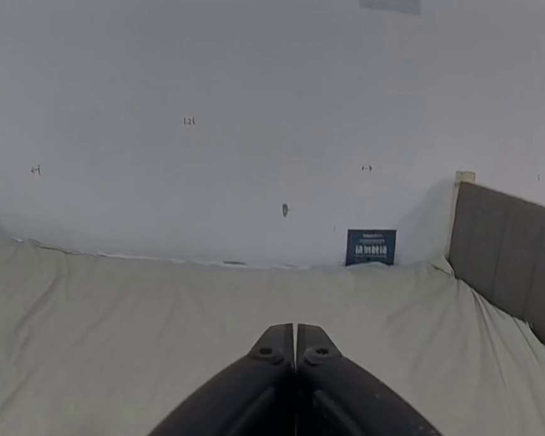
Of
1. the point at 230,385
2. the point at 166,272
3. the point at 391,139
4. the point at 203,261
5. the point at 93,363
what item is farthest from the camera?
the point at 203,261

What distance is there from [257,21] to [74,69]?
0.690m

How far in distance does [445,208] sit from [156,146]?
1.050 m

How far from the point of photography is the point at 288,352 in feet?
0.321

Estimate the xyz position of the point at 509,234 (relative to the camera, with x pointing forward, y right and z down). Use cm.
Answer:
(77.8, 59.5, 5.8)

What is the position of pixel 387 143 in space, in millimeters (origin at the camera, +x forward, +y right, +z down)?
(1157, 391, -251)

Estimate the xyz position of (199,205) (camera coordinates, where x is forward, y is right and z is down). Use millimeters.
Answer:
(1218, -249, -42)

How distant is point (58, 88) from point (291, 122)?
0.878m

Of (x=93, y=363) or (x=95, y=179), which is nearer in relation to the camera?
(x=93, y=363)

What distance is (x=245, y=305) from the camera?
2.948 feet

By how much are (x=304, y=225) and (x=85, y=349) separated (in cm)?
80.3

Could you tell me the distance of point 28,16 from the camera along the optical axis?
105.5cm

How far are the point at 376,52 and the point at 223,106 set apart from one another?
549 mm

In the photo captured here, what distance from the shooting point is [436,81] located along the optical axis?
1.100 meters

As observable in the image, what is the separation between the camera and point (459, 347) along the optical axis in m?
0.657

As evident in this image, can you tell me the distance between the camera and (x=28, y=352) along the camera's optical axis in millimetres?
576

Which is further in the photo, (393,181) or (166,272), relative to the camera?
(393,181)

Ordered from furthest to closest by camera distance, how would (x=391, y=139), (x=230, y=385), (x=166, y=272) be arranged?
1. (x=391, y=139)
2. (x=166, y=272)
3. (x=230, y=385)

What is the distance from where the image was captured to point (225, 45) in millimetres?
1087

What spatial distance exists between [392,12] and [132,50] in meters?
0.917

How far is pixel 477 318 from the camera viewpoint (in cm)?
74.8

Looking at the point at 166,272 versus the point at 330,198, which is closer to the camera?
the point at 166,272

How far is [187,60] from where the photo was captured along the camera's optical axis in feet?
3.616
